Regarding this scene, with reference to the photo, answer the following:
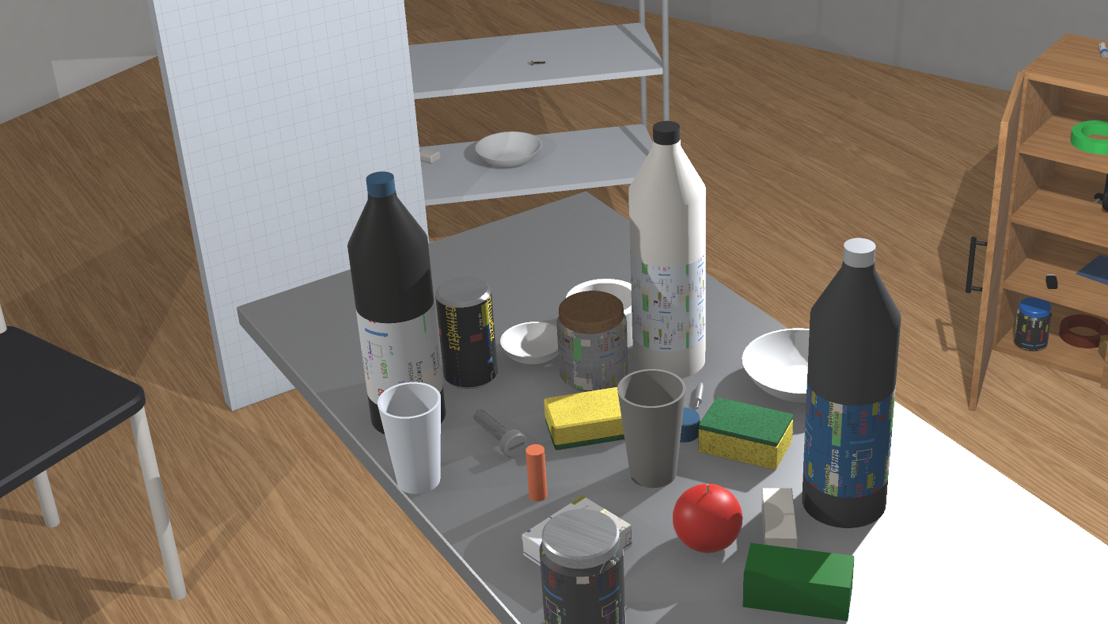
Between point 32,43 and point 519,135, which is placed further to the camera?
point 32,43

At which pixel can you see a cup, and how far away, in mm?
[413, 434], 1647 mm

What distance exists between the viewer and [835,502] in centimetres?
160.1

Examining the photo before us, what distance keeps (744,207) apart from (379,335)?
2.527m

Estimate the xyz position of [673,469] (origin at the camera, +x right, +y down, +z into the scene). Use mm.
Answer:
(130, 171, 1687)

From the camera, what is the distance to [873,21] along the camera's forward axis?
4.853 metres

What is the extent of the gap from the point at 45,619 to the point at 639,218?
167.5 cm

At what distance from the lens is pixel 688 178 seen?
1.747 metres

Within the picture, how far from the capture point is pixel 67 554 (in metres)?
3.047

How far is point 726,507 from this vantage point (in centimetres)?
156.1

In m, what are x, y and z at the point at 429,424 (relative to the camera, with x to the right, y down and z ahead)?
(-0.132, 0.119, 1.649)

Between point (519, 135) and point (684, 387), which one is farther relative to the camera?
point (519, 135)

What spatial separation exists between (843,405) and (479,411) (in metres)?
0.449

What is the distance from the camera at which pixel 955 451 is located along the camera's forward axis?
1.716 m

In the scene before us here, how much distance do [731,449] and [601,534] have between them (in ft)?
1.052

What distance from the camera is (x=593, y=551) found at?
1.416 meters

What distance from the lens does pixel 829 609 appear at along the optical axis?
1496mm

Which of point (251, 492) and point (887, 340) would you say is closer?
point (887, 340)
